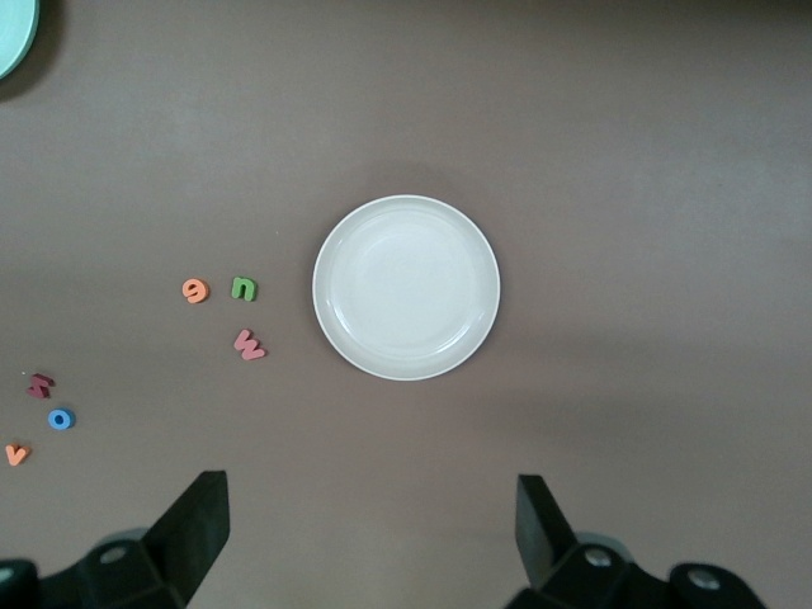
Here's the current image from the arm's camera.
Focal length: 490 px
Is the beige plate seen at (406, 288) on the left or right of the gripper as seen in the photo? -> right
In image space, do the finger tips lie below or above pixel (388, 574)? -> Above.
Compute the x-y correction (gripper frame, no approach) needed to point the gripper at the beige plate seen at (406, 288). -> 0.5 inches to the right, 1.4 inches up.
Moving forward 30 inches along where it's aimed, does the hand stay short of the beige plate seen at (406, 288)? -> Nope.
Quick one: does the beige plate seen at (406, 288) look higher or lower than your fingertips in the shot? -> Higher.
